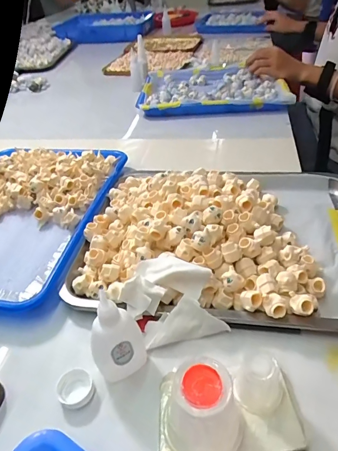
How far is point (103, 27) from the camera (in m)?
1.312
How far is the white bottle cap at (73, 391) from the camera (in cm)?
29.2
